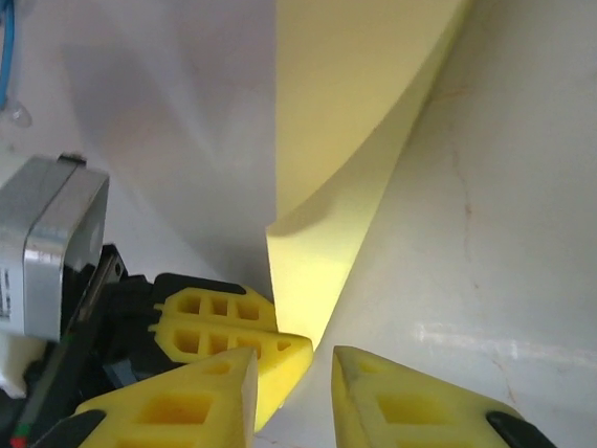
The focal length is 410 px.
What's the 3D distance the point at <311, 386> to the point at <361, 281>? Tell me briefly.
The point at <311, 386> and the point at <361, 281> are 0.065 meters apart.
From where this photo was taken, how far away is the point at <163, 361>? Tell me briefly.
Relative to the camera, the point at <163, 361> sits at a depth of 0.142 meters.
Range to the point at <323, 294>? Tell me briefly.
Relative to the camera, the point at <323, 294> sits at a depth of 0.161 meters.
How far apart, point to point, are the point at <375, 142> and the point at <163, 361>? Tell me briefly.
As the crow flies, the point at <375, 142> to the point at <163, 361> is 0.105 meters.
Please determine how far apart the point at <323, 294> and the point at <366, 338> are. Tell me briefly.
The distance separating the point at <323, 294> and the point at <366, 338> is roughly 0.024 meters.
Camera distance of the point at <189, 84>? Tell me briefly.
The point at <189, 84> sits 0.214 meters from the camera.
